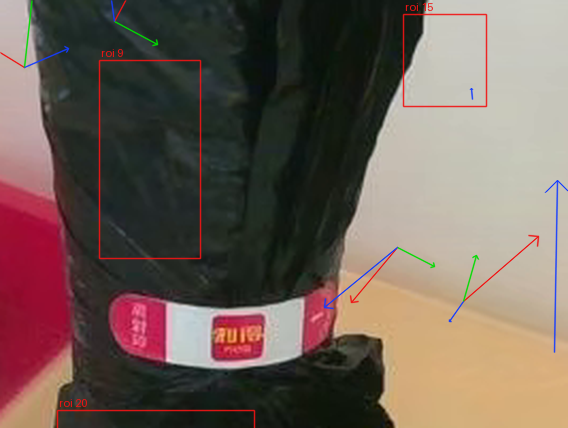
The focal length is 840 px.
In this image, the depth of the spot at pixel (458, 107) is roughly 0.341 meters.
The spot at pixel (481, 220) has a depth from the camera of 0.359 meters.
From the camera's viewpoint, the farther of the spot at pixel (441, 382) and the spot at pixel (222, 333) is the spot at pixel (441, 382).
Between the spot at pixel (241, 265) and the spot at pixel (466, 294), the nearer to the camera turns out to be the spot at pixel (241, 265).
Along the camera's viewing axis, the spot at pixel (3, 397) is 0.370 meters out.
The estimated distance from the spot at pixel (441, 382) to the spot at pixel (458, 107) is 0.112 meters.
